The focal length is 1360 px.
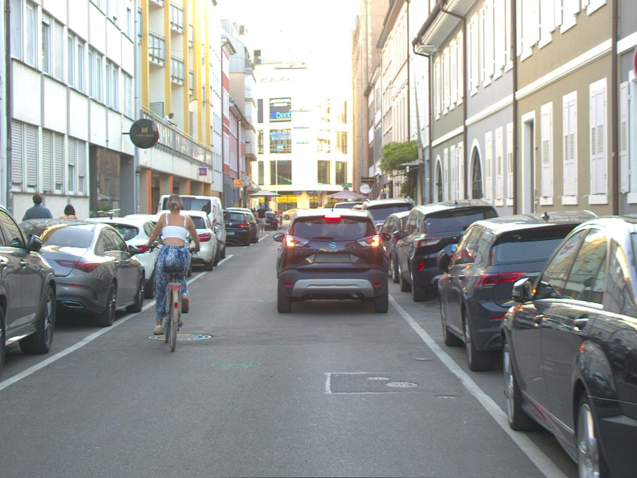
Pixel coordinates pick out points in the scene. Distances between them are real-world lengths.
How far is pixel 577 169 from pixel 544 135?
5.59 meters

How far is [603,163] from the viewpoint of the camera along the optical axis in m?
25.1

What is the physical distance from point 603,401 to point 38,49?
26060 mm

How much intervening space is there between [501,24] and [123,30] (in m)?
12.2

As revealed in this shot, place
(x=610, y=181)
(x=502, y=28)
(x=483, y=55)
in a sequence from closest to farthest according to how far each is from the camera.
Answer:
(x=610, y=181)
(x=502, y=28)
(x=483, y=55)

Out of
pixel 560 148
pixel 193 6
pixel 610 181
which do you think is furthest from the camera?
pixel 193 6

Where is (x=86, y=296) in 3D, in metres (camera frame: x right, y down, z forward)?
(-3.07, 0.76, 18.00)

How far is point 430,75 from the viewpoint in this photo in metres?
64.7

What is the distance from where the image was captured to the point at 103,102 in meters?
39.5

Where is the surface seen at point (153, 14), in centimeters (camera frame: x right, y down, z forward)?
(-657, -890, 5438)

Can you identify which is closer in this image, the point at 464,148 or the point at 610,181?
the point at 610,181

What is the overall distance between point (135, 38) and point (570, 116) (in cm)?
2173

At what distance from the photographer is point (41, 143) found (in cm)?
3092

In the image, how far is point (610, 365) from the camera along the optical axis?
6147mm

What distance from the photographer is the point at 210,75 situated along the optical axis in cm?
7916

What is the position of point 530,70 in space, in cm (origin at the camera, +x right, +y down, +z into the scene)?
(527, -415, 3384)

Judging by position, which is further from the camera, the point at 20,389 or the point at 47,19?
the point at 47,19

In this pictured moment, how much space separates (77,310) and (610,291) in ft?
41.8

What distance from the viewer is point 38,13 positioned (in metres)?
30.5

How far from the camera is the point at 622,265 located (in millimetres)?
6708

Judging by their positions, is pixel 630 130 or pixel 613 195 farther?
pixel 613 195

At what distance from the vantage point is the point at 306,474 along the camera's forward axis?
8173 mm

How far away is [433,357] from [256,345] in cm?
224
